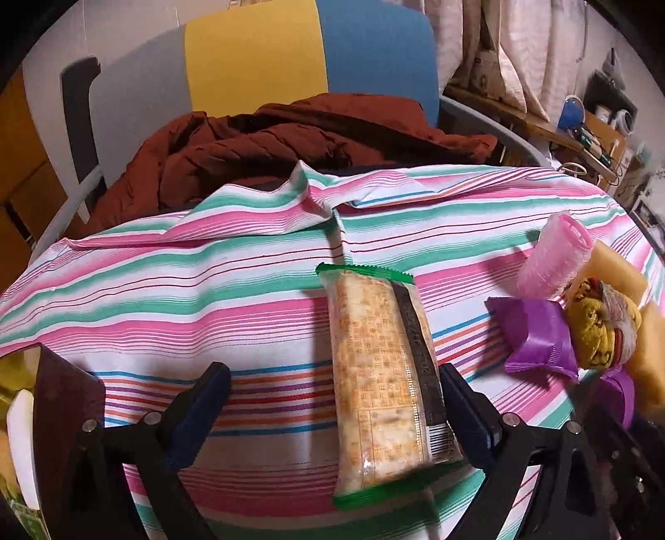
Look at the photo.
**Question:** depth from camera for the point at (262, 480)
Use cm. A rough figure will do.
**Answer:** That's 9 centimetres.

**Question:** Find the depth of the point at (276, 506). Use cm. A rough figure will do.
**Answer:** Estimated at 8 centimetres.

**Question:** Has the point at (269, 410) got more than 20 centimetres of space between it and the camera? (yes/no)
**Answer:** no

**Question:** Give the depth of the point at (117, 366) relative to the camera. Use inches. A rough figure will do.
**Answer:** About 4 inches from the camera.

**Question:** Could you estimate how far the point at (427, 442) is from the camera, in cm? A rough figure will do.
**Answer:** Around 7 centimetres.

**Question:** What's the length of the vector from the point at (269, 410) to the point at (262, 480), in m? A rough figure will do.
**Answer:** Best guess: 0.03 metres.

